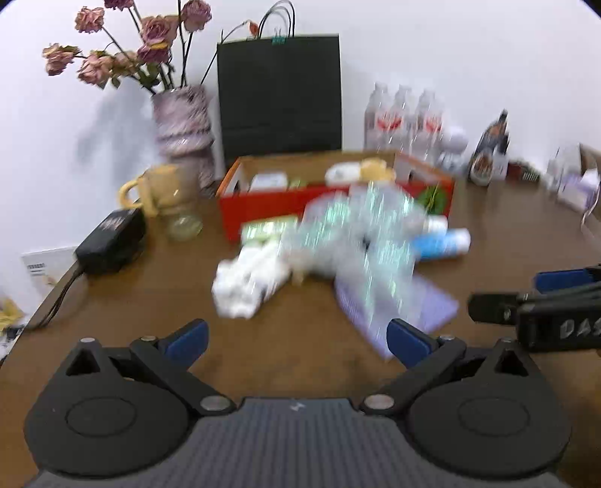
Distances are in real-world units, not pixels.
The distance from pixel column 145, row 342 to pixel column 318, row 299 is 23.4 centimetres.
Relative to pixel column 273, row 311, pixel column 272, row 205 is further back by 5.7 centimetres.
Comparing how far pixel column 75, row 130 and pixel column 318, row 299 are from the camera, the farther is pixel column 75, row 130.
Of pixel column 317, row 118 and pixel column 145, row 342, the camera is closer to pixel column 145, row 342.
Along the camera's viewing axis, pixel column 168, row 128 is 45.8 centimetres out.
